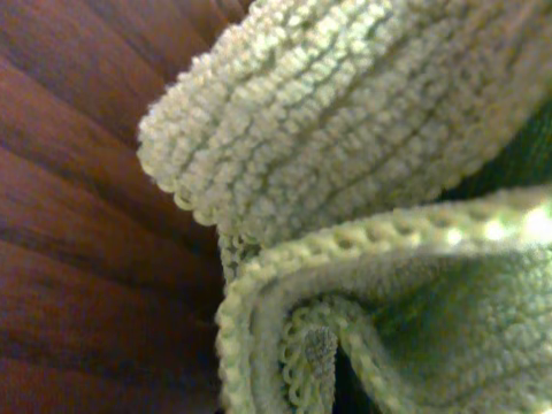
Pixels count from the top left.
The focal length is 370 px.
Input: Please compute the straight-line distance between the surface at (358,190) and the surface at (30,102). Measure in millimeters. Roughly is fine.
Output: 46 mm
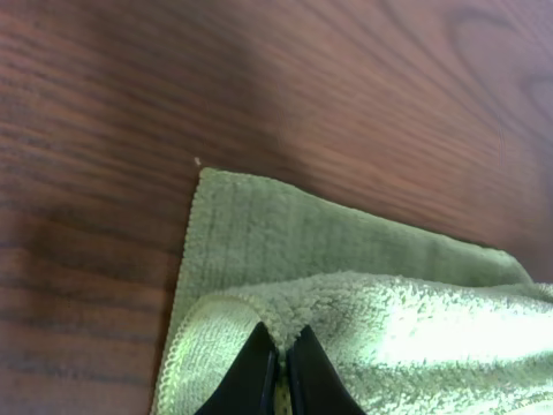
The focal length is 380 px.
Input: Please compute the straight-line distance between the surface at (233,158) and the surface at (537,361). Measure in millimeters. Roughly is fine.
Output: 187 mm
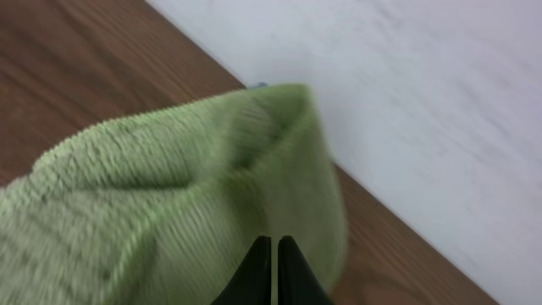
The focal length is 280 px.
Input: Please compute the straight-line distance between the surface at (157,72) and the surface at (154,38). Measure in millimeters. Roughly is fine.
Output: 45 mm
